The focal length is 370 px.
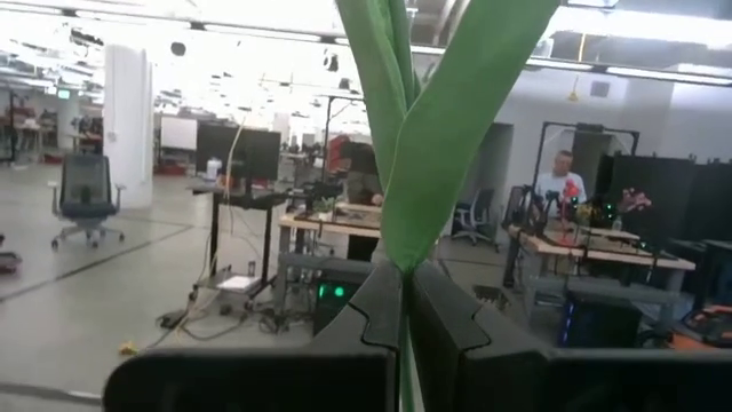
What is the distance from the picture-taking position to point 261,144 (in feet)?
9.858

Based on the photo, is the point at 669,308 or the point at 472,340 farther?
the point at 669,308

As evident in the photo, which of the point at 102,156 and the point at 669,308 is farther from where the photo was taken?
the point at 102,156

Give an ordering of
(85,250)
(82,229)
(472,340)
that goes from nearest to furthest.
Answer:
(472,340) < (85,250) < (82,229)

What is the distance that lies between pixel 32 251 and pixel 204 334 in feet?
8.016

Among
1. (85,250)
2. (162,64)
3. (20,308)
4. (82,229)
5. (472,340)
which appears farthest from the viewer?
(162,64)

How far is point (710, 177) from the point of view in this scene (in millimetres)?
3148

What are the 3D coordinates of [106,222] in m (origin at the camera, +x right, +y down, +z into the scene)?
(-3.387, 0.189, 4.793)

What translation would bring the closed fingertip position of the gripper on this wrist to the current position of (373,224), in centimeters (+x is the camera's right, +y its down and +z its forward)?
(3.8, 11.2, 277.7)

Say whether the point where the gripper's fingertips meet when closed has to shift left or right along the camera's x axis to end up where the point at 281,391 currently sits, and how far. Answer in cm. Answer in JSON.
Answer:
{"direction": "left", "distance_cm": 1.9}

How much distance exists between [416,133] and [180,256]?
14.658 ft

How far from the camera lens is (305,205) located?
3.165 m

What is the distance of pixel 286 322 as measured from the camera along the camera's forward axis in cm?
297.1

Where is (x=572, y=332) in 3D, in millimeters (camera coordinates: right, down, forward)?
(1611, 976, 2894)

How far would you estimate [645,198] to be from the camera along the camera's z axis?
3.100m

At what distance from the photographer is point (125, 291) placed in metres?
3.122

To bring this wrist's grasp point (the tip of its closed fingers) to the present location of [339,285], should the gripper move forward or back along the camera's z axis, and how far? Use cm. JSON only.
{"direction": "forward", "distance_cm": 268.8}

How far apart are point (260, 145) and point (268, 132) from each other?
13.0cm

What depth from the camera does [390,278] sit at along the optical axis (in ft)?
0.292

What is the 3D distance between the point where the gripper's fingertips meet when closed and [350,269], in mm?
2805

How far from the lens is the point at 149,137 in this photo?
4.844 metres

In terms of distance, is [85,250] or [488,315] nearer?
[488,315]

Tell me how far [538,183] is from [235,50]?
147.15 inches

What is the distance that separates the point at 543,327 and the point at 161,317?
3160mm

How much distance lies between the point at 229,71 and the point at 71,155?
77.88 inches

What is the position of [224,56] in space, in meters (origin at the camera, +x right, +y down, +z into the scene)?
(-1.736, -1.843, 4.502)

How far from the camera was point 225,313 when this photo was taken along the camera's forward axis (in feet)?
9.899
